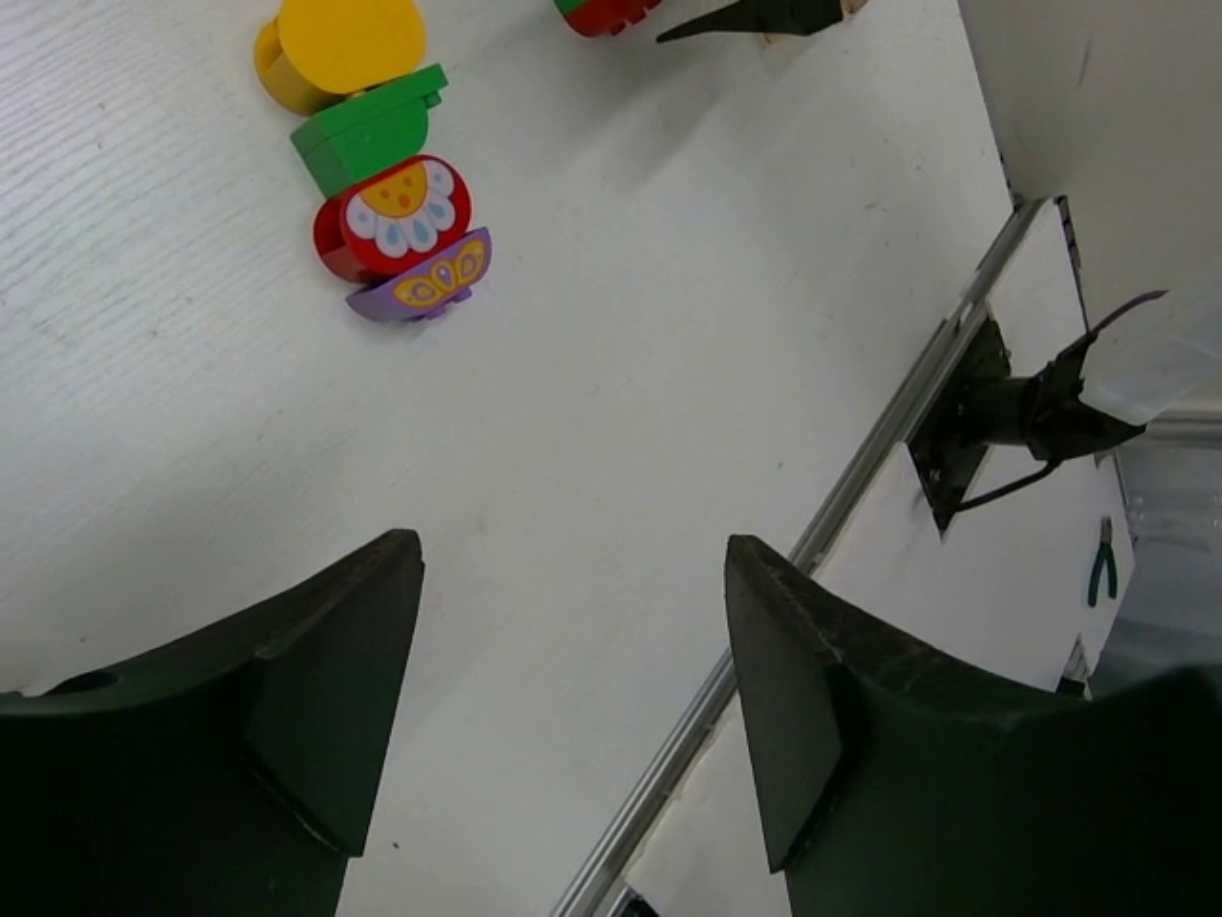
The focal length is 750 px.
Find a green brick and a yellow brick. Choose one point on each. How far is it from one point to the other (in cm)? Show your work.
Green brick: at (365, 130), depth ≈ 30.0 cm
Yellow brick: at (338, 42), depth ≈ 29.1 cm
Difference across the image ≈ 3.2 cm
Depth difference = 30.0 − 29.1 = 0.9 cm
Straight-line distance = √(difference across the image² + depth difference²) = √(3.2² + 0.9²) = 3.3 cm
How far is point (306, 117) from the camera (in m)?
0.315
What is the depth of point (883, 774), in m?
0.067
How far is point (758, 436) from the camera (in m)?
0.520
